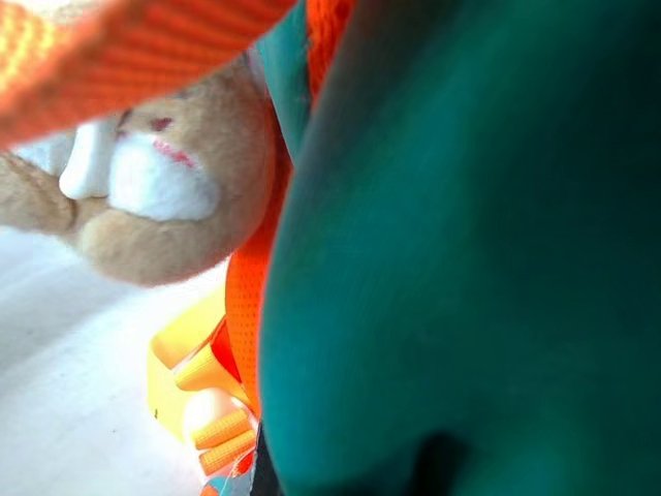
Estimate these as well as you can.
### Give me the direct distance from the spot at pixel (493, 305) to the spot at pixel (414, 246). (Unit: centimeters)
1.6 centimetres

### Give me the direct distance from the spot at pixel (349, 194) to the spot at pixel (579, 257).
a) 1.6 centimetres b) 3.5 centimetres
b

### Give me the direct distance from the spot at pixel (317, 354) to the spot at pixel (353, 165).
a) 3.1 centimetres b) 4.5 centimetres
a

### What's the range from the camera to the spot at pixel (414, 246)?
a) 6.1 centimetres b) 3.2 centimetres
a

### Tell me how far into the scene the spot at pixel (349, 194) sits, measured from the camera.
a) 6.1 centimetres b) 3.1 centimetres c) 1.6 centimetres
a

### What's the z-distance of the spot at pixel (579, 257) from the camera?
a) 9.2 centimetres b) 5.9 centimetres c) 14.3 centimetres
b

